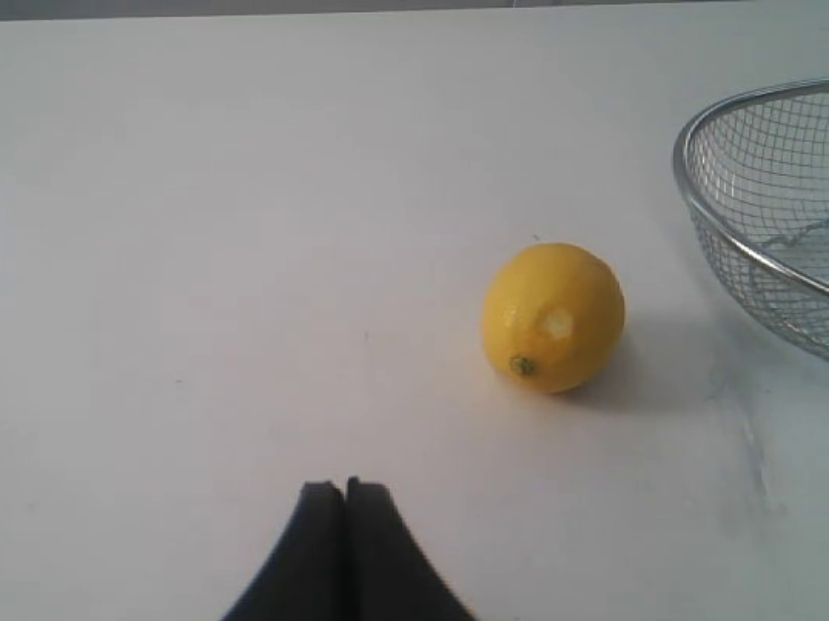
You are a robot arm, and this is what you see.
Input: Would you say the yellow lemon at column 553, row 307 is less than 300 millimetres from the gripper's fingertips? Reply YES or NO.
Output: YES
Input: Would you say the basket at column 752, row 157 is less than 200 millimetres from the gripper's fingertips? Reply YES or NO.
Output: NO
